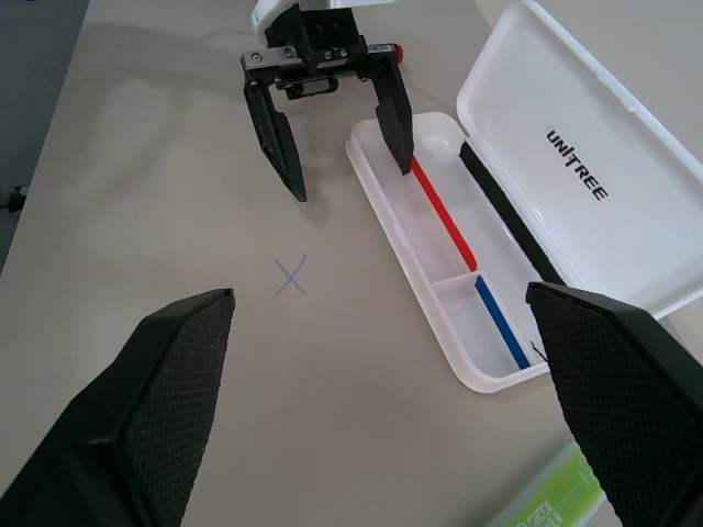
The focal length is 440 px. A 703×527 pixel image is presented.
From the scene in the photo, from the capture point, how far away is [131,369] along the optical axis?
0.065 m

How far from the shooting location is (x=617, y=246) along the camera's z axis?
0.246 meters

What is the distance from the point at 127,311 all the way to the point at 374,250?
5.82 inches

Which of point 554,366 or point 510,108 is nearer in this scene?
point 554,366

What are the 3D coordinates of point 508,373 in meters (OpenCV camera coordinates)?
(0.094, 0.064, 0.248)

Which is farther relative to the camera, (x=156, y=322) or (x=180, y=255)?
(x=180, y=255)

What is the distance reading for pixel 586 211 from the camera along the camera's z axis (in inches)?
10.27

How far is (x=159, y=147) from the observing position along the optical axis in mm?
297

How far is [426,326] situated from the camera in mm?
257

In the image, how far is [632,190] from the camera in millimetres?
232

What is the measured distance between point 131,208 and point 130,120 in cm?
7.8

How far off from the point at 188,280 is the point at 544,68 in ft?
0.834

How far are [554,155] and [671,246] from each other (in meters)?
0.090

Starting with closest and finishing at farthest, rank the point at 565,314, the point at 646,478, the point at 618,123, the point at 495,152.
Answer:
the point at 646,478, the point at 565,314, the point at 618,123, the point at 495,152

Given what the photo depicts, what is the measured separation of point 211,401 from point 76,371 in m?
0.170

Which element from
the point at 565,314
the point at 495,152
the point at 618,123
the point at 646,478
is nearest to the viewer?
the point at 646,478

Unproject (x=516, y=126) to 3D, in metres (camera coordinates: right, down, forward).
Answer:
(0.119, -0.094, 0.299)

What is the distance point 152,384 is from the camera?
2.48 inches

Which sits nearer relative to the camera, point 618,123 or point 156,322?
point 156,322

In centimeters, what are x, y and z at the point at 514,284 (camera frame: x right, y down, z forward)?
(11.2, 1.5, 28.4)

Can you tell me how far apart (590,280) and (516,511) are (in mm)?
141

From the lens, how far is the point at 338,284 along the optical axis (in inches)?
10.36

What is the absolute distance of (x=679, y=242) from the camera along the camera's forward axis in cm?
21.4
